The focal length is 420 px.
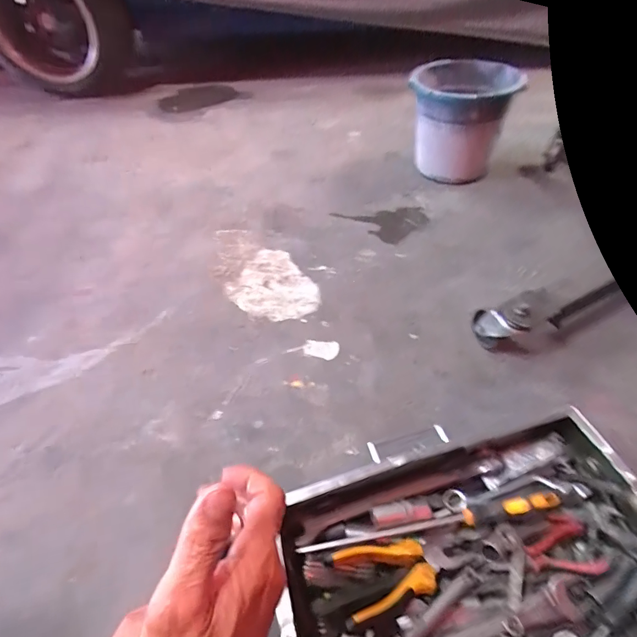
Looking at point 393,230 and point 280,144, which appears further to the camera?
point 280,144

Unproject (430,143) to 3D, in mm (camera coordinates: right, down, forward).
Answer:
(286, -446, 1060)

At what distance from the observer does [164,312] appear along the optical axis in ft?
2.77

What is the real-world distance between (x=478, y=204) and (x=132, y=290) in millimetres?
851

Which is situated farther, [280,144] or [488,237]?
[280,144]

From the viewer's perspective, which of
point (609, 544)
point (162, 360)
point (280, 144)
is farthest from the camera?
point (280, 144)

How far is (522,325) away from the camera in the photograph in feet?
2.13

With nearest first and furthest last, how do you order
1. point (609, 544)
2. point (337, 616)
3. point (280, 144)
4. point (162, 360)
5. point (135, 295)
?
point (337, 616)
point (609, 544)
point (162, 360)
point (135, 295)
point (280, 144)

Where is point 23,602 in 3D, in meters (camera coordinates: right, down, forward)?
(-0.353, 0.340, 0.498)

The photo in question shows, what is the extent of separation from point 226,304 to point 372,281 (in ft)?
0.99

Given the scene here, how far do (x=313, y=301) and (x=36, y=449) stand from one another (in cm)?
52.6

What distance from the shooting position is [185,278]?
0.93 metres

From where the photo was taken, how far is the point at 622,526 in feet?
1.57

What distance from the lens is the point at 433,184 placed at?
1.13m

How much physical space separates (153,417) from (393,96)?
148.5cm

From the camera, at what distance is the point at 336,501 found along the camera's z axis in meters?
0.50

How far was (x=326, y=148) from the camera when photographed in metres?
1.36

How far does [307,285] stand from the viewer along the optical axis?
0.88 m

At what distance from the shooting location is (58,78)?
2.02m

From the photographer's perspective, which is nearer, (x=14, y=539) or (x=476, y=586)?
(x=476, y=586)

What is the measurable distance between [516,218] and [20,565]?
42.44 inches

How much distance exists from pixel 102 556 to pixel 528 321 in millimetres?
686

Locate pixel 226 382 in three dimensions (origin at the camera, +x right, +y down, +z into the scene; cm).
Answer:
(-15.7, 10.8, 70.7)
